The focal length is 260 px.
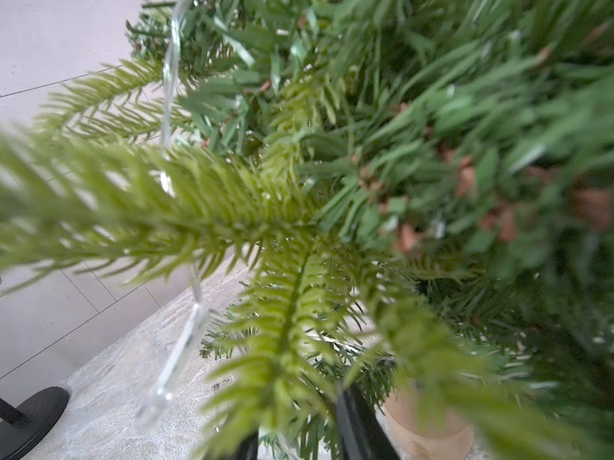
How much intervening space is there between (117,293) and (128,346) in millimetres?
128

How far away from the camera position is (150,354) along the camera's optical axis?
0.454m

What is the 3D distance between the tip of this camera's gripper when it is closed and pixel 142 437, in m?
0.375

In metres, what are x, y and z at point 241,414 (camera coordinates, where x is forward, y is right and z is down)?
(0.056, -0.015, 0.039)

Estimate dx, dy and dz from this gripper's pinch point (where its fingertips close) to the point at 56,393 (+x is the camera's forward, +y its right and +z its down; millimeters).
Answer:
(334, -437, 212)

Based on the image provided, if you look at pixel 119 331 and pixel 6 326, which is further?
pixel 119 331

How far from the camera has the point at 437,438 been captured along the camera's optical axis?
199 millimetres

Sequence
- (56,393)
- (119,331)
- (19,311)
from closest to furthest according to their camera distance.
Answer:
(56,393), (19,311), (119,331)

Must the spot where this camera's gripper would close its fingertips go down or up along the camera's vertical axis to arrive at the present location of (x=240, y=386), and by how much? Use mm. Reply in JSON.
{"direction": "up", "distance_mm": 28}

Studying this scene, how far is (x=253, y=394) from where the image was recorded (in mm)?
45

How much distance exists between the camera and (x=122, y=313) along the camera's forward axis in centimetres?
57.0

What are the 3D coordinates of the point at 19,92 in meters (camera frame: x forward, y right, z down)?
(0.438, -0.496, -0.221)

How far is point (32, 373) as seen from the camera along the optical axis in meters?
0.480

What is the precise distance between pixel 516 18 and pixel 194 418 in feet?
1.399

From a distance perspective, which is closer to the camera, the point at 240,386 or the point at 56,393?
the point at 240,386

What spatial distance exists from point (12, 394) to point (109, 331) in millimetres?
175

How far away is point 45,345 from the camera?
1.607ft

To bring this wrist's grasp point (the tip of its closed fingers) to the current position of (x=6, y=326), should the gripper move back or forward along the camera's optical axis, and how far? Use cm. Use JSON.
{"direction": "forward", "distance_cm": 35.9}

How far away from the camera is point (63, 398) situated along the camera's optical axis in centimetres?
41.9

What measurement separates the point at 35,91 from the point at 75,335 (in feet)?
1.444

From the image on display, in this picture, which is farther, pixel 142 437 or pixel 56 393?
pixel 56 393

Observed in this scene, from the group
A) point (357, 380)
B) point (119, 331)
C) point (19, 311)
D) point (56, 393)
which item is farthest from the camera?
point (119, 331)

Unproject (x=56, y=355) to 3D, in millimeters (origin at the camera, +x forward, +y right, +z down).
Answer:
(502, -512, 239)

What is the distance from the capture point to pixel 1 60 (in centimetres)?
42.3

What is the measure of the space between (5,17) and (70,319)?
506 mm

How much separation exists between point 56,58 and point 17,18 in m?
0.062

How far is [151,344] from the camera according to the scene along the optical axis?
0.478 metres
